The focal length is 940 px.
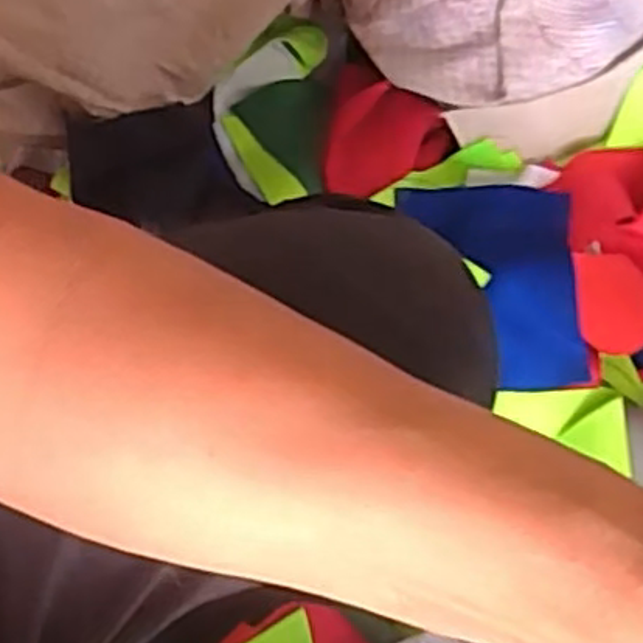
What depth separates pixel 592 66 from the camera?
548 millimetres

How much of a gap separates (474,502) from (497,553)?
0.037 ft

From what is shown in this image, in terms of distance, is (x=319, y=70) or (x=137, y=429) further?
(x=319, y=70)

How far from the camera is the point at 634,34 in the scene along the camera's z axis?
0.562 metres

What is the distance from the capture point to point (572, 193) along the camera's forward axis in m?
0.621

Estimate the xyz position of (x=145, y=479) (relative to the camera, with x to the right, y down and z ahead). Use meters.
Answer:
(-0.043, 0.038, 0.224)

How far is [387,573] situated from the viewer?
21.7 centimetres

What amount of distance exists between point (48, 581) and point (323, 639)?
0.353 meters

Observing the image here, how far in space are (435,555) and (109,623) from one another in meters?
0.158

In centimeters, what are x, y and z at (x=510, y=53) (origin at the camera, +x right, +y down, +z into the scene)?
(10.4, -15.0, 53.1)

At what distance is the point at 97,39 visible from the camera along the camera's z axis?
1.669 feet

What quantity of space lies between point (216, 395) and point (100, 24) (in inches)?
13.82

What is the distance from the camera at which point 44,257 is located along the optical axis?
0.229m

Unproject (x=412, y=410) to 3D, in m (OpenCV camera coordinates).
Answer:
(0.020, 0.020, 0.213)

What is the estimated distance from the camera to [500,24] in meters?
0.529

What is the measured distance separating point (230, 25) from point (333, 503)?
381 mm

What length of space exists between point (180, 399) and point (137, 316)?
24mm

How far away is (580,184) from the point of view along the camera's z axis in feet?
2.045

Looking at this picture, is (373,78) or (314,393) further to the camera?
(373,78)

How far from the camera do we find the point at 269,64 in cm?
61.9
